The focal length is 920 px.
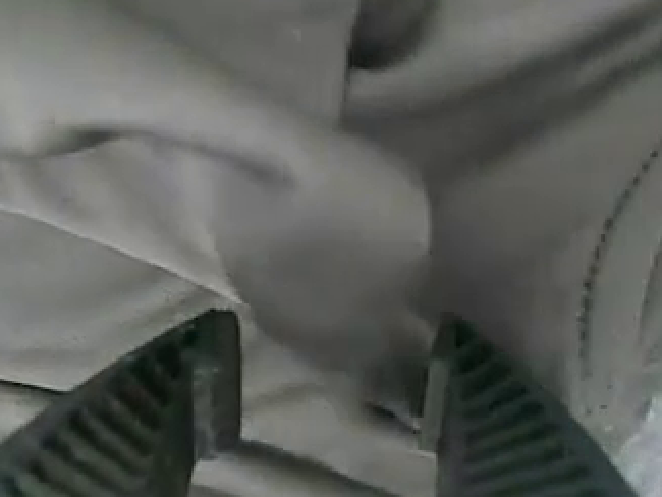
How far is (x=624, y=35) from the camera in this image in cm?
12.9

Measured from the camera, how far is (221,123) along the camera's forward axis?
123 millimetres

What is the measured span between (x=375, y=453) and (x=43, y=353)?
0.06 m

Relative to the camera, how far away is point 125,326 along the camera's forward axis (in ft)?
0.48

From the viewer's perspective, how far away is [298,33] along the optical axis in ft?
0.41

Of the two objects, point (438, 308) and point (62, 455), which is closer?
point (62, 455)

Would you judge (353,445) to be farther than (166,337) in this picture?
Yes

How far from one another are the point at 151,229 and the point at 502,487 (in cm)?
6.3

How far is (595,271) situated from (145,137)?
0.07 m

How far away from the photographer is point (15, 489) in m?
0.09

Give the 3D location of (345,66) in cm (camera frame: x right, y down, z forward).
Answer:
(0.2, -2.6, 12.8)

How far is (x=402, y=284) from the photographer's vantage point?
13.6 centimetres

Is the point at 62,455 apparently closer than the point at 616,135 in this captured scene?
Yes

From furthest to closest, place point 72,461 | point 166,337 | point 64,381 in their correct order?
point 64,381, point 166,337, point 72,461

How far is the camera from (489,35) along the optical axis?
0.419 ft

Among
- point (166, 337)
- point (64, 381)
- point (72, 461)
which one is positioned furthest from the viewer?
point (64, 381)

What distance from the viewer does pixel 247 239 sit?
0.13 m

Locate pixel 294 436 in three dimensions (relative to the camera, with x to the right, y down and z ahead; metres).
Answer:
(-0.006, 0.032, 0.160)

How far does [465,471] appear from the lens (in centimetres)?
10.2

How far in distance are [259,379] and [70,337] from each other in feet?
0.10

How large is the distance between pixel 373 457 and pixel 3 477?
0.08 metres

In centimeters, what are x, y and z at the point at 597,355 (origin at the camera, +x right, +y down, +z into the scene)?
(3.9, 1.6, 13.8)

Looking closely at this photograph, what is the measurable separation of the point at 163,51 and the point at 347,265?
0.04 m
